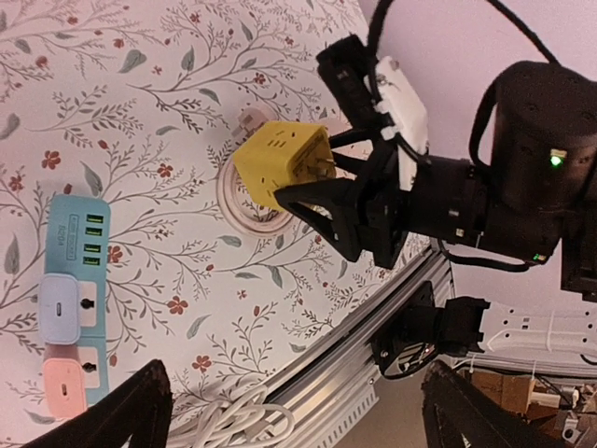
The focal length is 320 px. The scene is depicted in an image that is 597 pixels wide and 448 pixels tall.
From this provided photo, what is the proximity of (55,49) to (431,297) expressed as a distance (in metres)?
0.67

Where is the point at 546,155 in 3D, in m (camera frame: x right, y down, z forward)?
(0.105, -0.027, 0.104)

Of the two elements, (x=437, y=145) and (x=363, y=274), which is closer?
(x=363, y=274)

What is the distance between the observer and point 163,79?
0.27m

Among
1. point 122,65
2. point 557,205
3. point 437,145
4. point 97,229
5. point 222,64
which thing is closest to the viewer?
point 557,205

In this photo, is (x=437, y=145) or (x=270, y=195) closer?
(x=270, y=195)

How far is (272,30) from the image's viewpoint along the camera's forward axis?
36.9 cm

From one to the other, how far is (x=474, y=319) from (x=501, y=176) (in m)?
0.33

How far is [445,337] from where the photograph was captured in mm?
404

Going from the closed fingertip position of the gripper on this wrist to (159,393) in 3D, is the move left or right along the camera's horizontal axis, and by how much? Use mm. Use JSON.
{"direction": "left", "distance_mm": 43}

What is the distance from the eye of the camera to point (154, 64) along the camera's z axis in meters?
0.27

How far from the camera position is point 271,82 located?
1.182 feet

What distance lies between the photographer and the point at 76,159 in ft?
0.72

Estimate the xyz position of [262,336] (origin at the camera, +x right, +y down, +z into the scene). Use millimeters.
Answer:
(-36, 126, 324)

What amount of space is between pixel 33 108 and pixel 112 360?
0.22m

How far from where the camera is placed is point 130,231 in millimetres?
247

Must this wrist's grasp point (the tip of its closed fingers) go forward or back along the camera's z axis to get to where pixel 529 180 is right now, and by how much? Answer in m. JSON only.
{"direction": "forward", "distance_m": 0.028}

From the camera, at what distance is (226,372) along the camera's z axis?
291 millimetres

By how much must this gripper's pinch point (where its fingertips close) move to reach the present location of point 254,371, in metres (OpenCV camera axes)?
(-0.045, 0.110, 0.220)

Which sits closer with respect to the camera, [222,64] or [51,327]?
[51,327]

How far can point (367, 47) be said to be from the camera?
158 mm

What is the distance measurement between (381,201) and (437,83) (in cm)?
47.9

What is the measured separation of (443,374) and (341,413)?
0.39 metres

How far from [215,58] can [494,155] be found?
295 millimetres

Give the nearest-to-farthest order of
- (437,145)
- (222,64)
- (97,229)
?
(97,229)
(222,64)
(437,145)

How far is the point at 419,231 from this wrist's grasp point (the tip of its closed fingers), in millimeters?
144

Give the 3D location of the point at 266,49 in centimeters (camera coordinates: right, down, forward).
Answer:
(-3.7, -21.1, 35.9)
